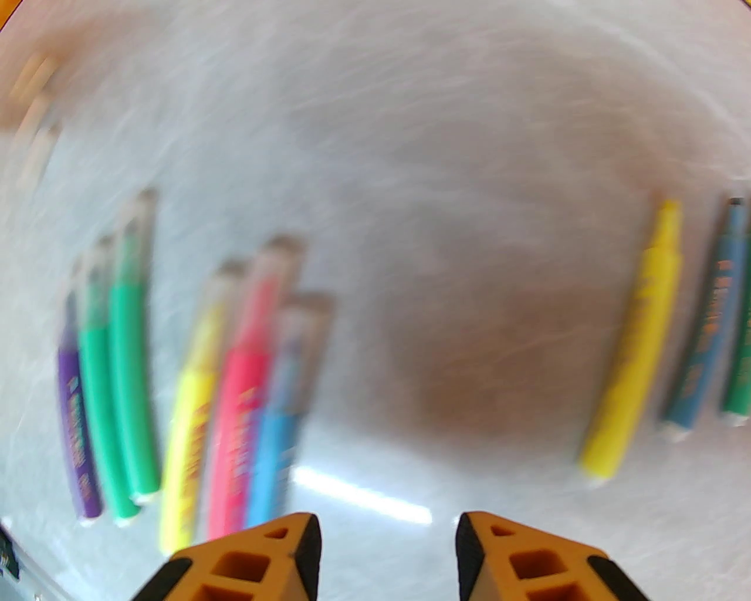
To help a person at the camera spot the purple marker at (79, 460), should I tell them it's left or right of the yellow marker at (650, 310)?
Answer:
left
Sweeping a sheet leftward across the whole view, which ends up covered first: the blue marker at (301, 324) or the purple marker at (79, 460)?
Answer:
the blue marker
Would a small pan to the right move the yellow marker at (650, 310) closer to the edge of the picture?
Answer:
no
